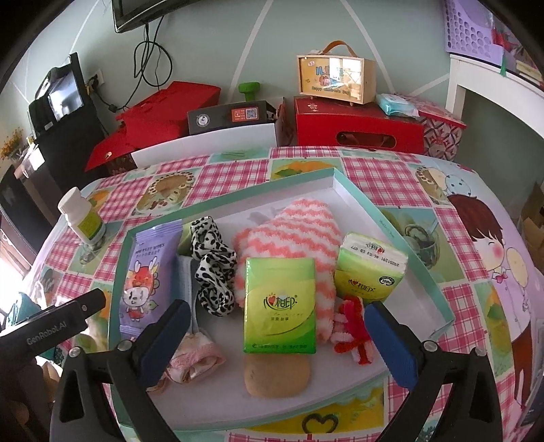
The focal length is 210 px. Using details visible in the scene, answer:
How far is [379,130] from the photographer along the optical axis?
1.318 feet

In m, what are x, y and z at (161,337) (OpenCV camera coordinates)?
(-0.048, 0.041, 0.071)

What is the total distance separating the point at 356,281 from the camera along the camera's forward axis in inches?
5.58

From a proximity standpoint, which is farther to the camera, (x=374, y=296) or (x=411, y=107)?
(x=411, y=107)

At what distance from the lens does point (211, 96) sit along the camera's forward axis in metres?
0.49

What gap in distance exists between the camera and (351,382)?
0.414 ft

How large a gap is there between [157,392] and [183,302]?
12.5 cm

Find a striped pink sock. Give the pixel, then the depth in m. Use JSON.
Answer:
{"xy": [296, 238], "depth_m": 0.174}

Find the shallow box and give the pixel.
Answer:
(371, 201)

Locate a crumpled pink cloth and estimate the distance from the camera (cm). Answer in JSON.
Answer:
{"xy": [196, 357], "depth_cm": 11.9}

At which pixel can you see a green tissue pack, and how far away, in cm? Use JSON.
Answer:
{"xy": [279, 306], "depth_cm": 12.7}

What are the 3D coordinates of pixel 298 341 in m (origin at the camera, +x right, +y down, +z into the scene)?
(0.014, 0.064, 0.120)

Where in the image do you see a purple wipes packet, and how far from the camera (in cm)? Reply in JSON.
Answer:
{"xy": [148, 272], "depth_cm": 14.5}

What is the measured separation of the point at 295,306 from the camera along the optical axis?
0.13 m

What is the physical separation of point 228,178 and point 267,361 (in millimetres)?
280

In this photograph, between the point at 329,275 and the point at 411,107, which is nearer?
the point at 329,275

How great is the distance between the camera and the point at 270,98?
1.958 feet

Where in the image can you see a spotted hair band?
[213,269]

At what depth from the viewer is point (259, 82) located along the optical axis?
55.3 cm

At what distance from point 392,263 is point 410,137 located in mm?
465

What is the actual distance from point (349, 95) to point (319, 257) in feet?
1.63

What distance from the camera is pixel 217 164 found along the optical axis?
35.9 cm

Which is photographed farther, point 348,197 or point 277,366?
point 348,197
